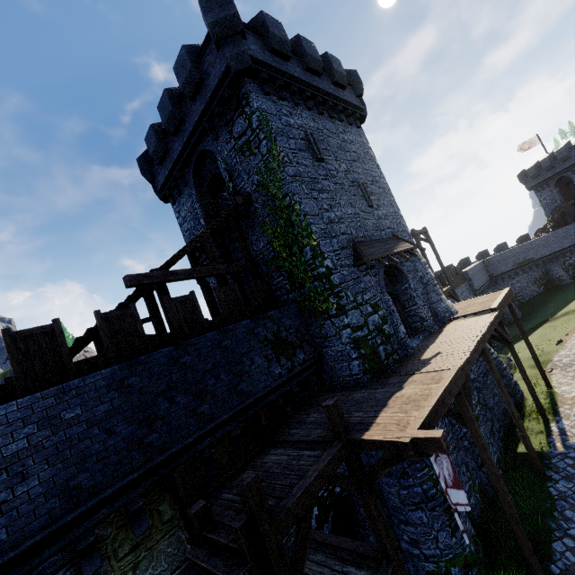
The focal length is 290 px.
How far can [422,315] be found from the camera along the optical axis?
15.5 m

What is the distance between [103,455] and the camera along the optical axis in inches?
251

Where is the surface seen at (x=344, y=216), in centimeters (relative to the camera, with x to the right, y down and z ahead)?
(272, -336, 1369)

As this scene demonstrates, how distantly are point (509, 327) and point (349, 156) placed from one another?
3329 cm

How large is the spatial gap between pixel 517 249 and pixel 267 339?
43.2m

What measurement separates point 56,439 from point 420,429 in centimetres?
789

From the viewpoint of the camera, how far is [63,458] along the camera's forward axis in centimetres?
592

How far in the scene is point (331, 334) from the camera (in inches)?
469

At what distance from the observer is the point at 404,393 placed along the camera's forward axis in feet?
28.8

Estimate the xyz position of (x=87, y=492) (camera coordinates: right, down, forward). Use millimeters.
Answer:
(-4164, 4276, 5988)

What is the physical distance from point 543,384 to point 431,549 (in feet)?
47.2

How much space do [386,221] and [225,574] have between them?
630 inches

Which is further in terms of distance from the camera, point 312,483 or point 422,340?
point 422,340

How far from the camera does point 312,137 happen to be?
14.0m

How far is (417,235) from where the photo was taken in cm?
2517

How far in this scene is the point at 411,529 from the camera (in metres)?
9.02

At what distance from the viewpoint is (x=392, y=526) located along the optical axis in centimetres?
998

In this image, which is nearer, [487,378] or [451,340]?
[451,340]

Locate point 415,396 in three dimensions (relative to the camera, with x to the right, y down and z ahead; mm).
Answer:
(3684, 3141, 8273)

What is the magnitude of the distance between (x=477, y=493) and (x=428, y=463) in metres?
3.30

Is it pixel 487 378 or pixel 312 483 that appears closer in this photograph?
pixel 312 483

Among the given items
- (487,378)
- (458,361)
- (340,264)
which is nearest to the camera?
(458,361)

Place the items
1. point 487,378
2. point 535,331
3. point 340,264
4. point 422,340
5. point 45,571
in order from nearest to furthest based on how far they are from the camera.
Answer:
point 45,571 < point 340,264 < point 422,340 < point 487,378 < point 535,331
